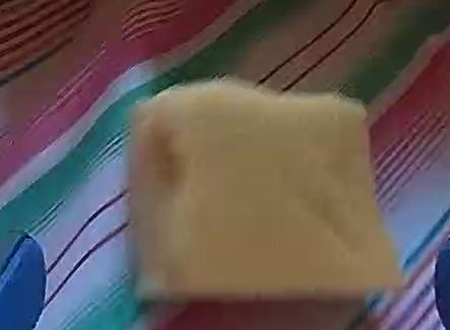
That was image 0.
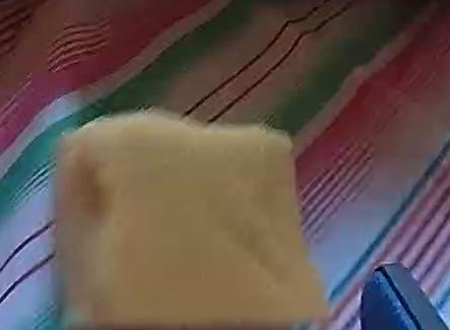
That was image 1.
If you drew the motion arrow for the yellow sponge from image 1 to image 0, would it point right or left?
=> right
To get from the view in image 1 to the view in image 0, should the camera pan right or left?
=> left
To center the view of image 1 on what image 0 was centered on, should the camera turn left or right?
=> left
